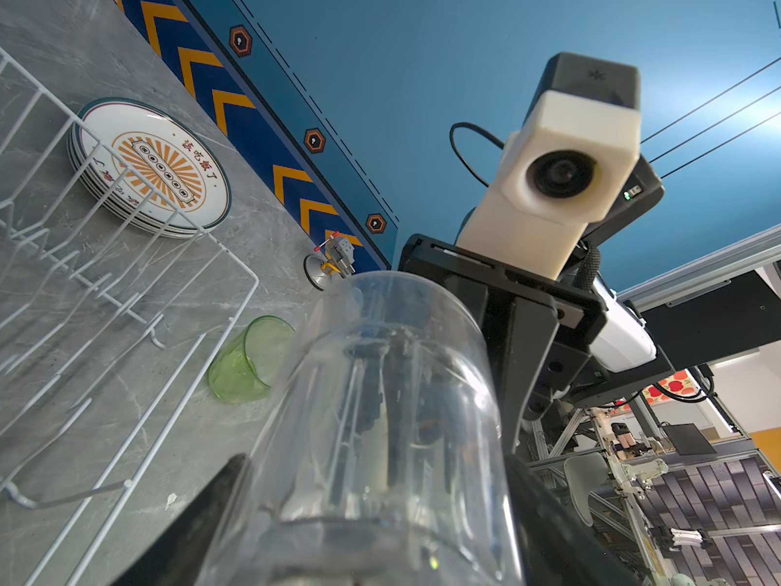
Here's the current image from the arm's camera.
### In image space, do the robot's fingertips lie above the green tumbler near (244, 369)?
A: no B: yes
A: no

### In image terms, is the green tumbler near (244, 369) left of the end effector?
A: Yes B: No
A: Yes

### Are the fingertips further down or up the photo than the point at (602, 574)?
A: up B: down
A: up

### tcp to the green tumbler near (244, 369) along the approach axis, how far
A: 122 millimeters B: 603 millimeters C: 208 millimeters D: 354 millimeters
C: 208 millimeters

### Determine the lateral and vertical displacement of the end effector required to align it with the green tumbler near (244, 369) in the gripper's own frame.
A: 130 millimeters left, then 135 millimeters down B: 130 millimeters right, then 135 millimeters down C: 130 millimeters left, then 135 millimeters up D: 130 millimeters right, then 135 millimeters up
A: 130 millimeters left, then 135 millimeters down

